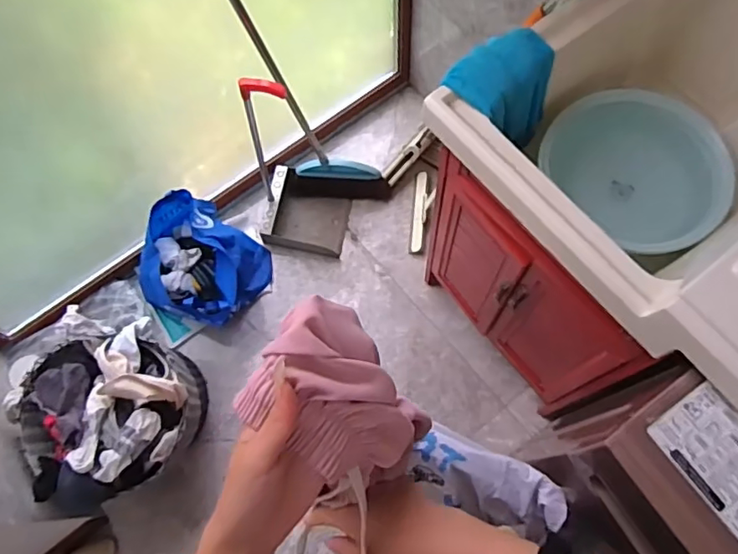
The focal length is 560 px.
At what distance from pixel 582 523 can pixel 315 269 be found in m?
1.039

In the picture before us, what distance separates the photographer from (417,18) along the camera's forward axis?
166.8 cm

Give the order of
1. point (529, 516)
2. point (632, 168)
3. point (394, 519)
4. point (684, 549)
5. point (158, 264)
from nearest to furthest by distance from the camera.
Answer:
point (394, 519) → point (684, 549) → point (529, 516) → point (632, 168) → point (158, 264)

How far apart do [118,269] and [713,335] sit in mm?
1601

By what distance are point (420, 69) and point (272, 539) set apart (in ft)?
5.616

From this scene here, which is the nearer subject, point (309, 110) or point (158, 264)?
point (158, 264)

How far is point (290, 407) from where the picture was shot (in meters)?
0.374

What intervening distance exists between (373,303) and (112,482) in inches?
33.75

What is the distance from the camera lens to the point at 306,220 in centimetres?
178.7

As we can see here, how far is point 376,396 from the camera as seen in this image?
40.7 centimetres

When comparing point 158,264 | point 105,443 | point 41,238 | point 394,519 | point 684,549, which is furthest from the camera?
point 41,238

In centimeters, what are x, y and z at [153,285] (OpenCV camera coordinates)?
(-58.3, 2.4, 151.8)

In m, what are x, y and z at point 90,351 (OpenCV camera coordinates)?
(-0.657, 0.175, 1.324)

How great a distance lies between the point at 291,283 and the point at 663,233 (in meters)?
1.057

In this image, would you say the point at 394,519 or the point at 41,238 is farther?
the point at 41,238

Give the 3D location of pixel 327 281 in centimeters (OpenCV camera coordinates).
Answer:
(-12.9, 1.4, 174.4)

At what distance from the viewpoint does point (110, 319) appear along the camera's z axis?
166.6 cm

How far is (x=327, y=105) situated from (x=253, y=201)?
0.398 meters

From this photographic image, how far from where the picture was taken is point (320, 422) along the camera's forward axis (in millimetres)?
394

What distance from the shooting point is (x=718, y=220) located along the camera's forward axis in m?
0.966

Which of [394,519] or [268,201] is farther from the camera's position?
[268,201]

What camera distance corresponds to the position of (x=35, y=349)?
5.188 feet

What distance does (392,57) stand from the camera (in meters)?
1.850
